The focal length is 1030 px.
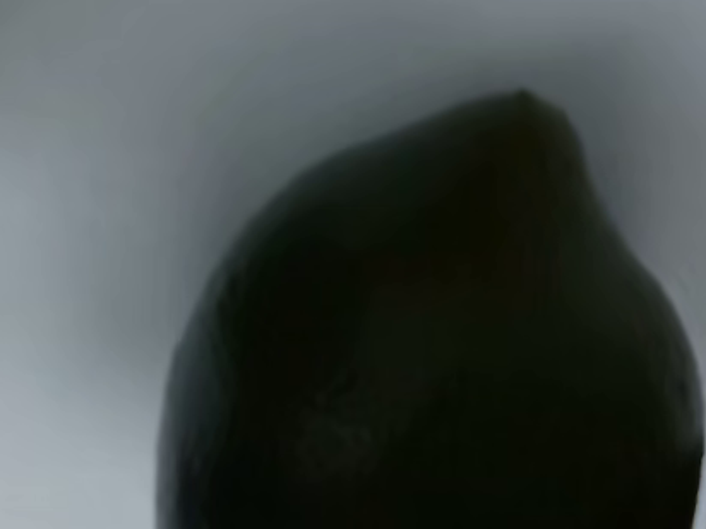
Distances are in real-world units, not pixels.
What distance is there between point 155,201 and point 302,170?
0.020m

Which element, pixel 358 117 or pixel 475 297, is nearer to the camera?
pixel 475 297

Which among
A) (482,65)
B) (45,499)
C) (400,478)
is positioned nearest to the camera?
(400,478)

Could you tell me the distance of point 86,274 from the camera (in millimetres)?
140

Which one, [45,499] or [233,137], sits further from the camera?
[45,499]

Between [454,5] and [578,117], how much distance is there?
0.021 metres

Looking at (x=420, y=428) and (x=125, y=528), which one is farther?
(x=125, y=528)

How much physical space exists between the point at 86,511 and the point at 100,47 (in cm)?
7.1

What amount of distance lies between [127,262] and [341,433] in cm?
5.3

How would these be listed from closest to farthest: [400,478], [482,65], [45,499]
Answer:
[400,478]
[482,65]
[45,499]

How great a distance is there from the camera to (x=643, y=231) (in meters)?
0.139

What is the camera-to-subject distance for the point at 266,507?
0.334ft

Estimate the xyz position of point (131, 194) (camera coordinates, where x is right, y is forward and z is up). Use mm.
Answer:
(-30, 136, 9)

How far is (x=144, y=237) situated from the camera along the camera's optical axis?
13.8 centimetres

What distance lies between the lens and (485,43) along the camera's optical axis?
0.129 meters

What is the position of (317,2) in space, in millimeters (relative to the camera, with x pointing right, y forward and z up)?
(-4, 126, 32)

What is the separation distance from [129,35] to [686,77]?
0.069 m

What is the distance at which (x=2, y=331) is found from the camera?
0.144 meters

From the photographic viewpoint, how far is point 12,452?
0.497ft

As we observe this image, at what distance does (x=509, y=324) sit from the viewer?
101mm

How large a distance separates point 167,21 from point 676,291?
0.076 metres

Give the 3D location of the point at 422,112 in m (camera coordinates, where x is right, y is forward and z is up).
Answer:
(0.009, 0.132, 0.019)

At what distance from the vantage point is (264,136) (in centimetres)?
13.3
